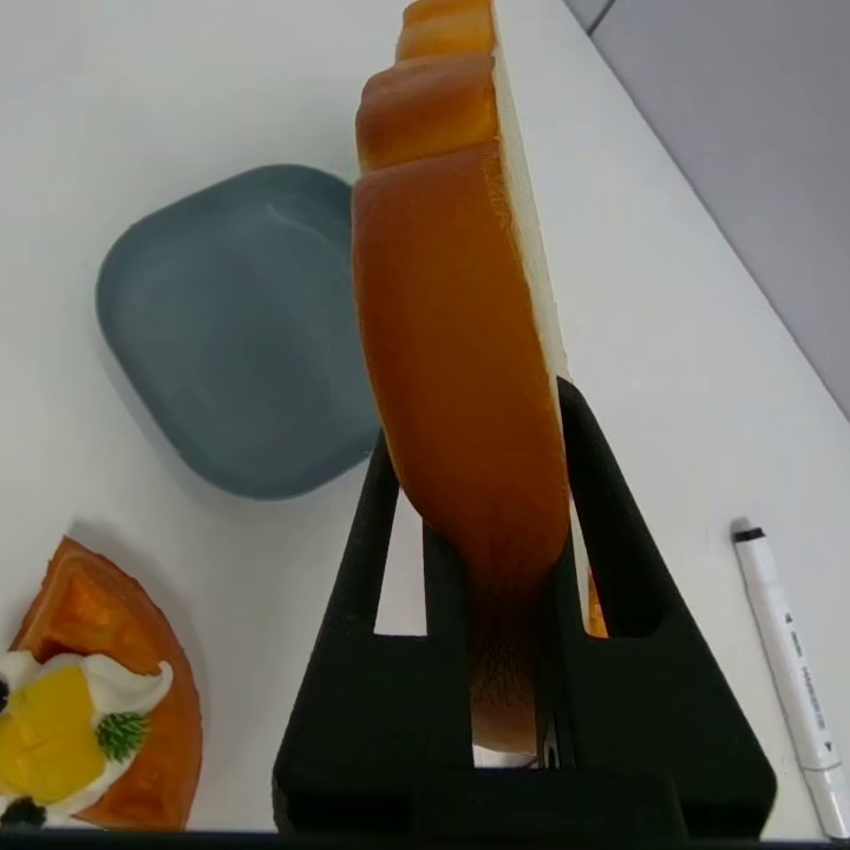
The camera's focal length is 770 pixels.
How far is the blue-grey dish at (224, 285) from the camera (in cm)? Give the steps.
Actual size ≈ 13.5 cm
Edges: (215, 184), (253, 497)
Size in the image = √((253 − 215)² + (497 − 184)²) = 315 px
Depth = focal length × actual size / size in the image = 770 × 13.5 / 315 = 33.0 cm
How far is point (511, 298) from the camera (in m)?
0.078
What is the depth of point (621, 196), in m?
0.429
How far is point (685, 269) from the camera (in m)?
0.430
